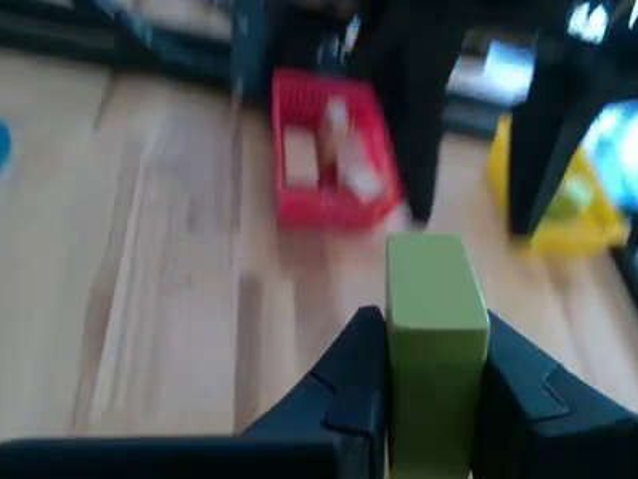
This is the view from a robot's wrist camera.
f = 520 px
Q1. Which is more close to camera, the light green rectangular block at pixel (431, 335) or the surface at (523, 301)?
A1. the light green rectangular block at pixel (431, 335)

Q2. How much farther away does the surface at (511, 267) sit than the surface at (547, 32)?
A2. 313 millimetres

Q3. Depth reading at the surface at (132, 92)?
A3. 521 millimetres

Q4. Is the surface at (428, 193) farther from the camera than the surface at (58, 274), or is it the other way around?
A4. the surface at (58, 274)

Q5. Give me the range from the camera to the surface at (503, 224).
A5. 550 millimetres

